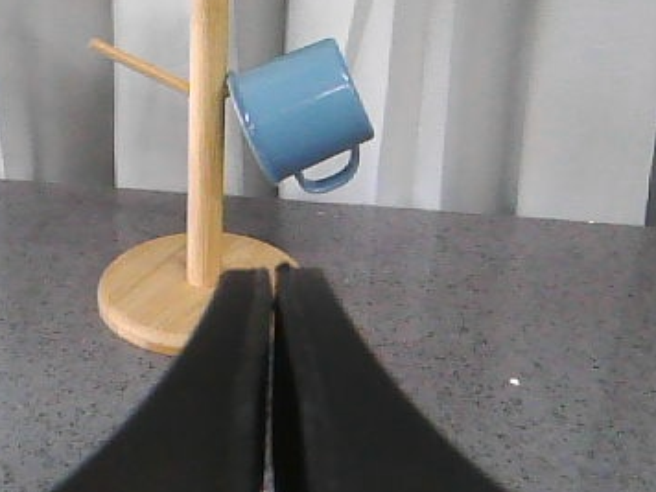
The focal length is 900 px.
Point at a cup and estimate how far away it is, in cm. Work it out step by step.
Location: (297, 104)
Endpoints: (249, 143), (360, 102)
Apparent span = sqrt((360 - 249)^2 + (143 - 102)^2) = 118 px
Actual span ≈ 6.6 cm
Depth = focal length * actual span / apparent span = 900 * 6.6 / 118 = 50.3 cm
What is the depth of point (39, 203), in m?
0.674
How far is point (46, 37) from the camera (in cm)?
70.5
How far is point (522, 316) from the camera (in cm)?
56.0
